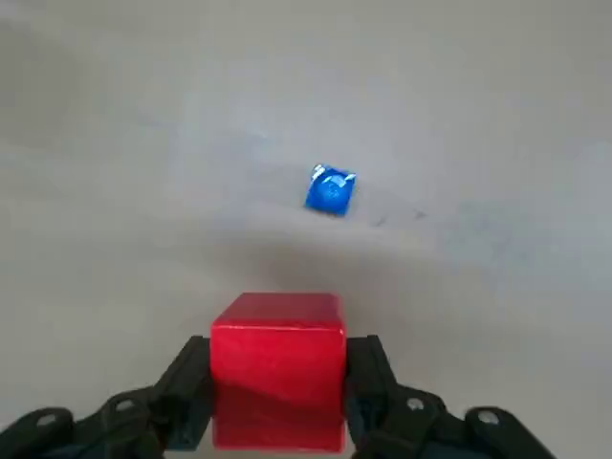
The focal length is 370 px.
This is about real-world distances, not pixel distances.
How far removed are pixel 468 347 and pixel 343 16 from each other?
29.7cm

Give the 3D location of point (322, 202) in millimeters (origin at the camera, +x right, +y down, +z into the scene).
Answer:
(10, -23, 272)

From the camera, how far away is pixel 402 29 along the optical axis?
0.977 feet

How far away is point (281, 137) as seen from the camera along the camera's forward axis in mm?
304

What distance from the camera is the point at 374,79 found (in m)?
0.301

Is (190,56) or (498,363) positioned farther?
(498,363)

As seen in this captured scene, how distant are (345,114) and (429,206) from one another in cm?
10.3

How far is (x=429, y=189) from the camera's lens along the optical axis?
0.308m

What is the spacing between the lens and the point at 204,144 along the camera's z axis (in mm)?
305

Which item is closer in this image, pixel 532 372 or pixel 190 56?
pixel 190 56

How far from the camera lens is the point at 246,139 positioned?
0.999ft

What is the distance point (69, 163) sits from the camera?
0.306 m

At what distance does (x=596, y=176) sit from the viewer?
0.308 m

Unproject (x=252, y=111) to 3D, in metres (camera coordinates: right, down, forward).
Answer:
(-0.046, -0.100, 0.303)

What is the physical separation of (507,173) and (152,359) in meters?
0.341

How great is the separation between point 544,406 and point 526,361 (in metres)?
0.045

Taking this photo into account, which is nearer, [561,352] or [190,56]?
[190,56]

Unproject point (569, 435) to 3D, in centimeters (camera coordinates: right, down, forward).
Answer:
(23.2, 18.0, 32.7)

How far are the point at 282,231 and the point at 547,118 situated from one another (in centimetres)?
23.9

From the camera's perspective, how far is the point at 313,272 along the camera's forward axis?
0.314 m

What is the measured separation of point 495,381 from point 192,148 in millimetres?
328
